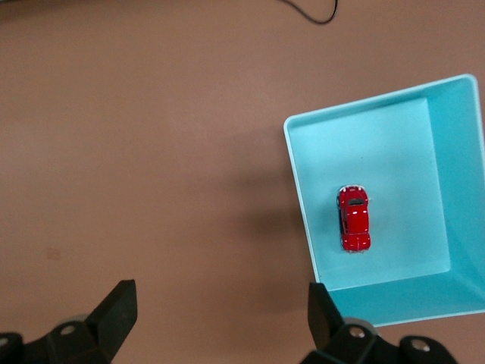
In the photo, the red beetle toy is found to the right of the gripper.
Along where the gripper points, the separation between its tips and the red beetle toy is 292 millimetres.
